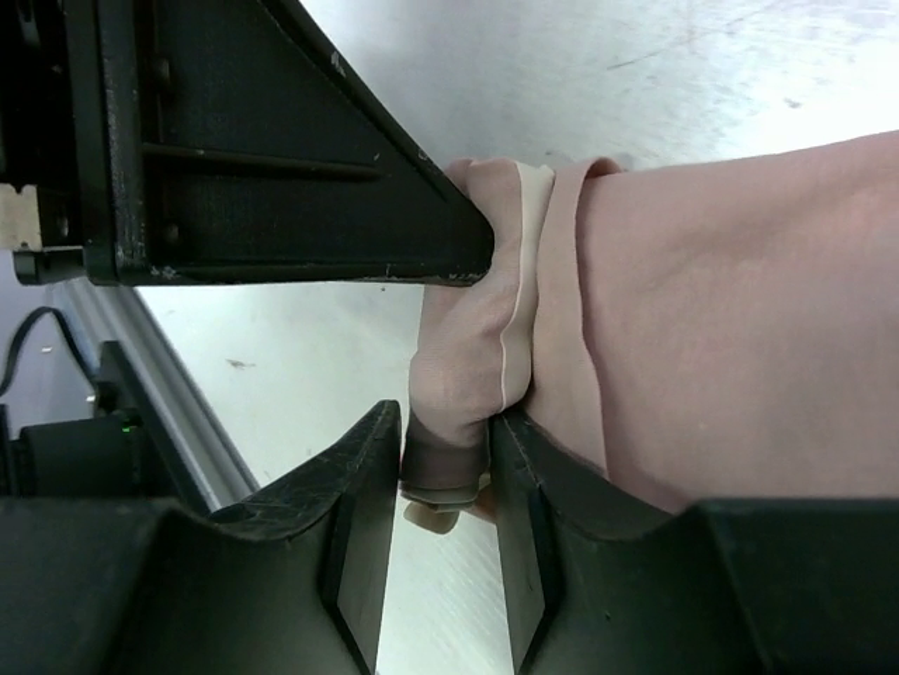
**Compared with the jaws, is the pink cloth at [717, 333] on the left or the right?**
Right.

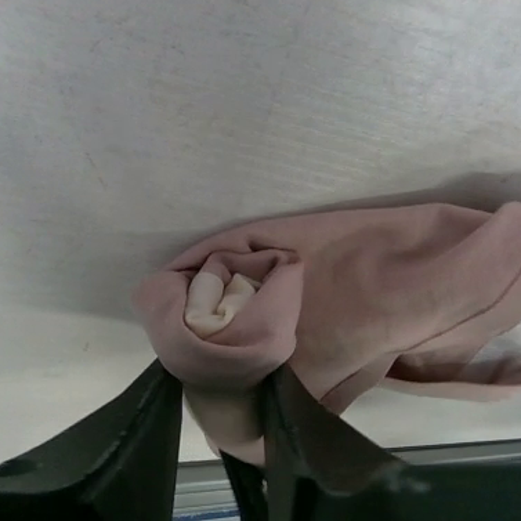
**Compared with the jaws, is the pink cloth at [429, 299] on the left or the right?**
Right.

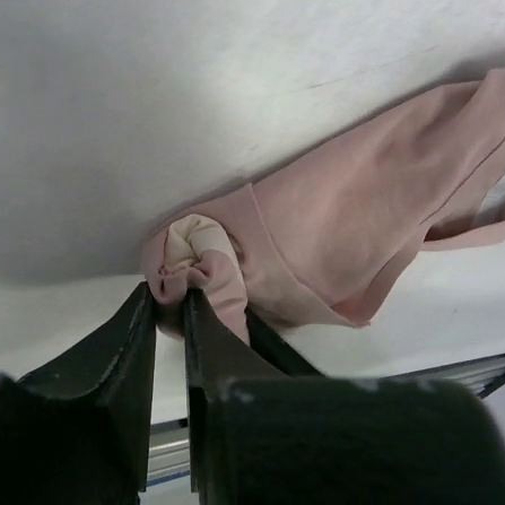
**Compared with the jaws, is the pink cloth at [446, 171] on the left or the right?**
Right.

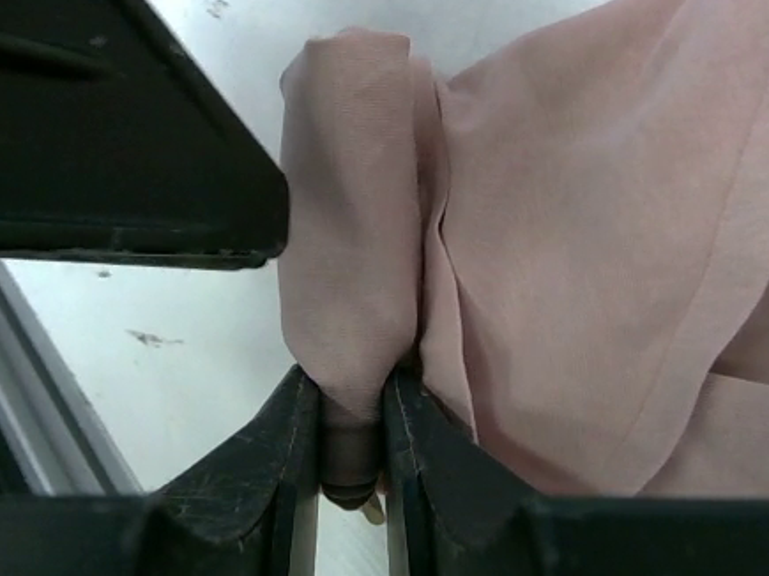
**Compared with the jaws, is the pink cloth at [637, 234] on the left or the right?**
Right.

